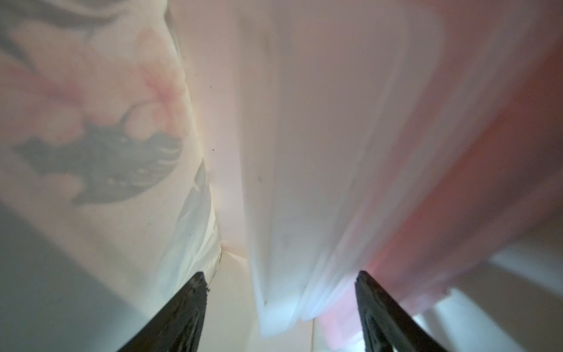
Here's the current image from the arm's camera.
Compared with the spot at column 402, row 310, the spot at column 196, row 333 is farther from the lens by 0.021 m.
The distance from the spot at column 402, row 310 to the spot at column 369, row 333 is 0.023 m.
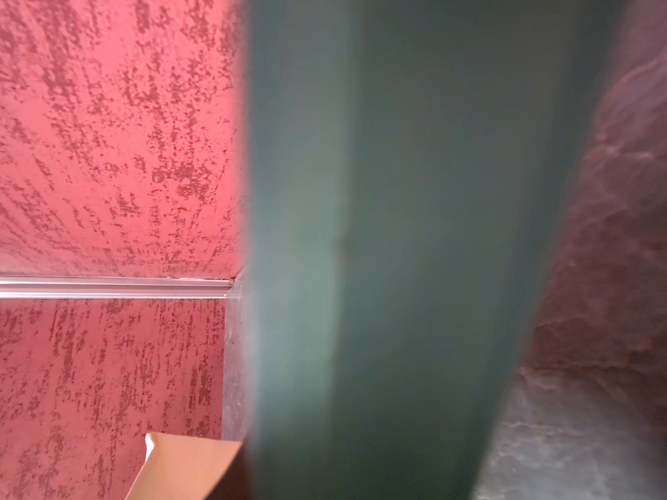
Compared with the spot at column 390, row 445, the spot at column 226, row 389 is farther from the lens by 0.481 m.
The distance from the spot at column 390, row 445 to the spot at column 372, row 408 is 0.022 m.
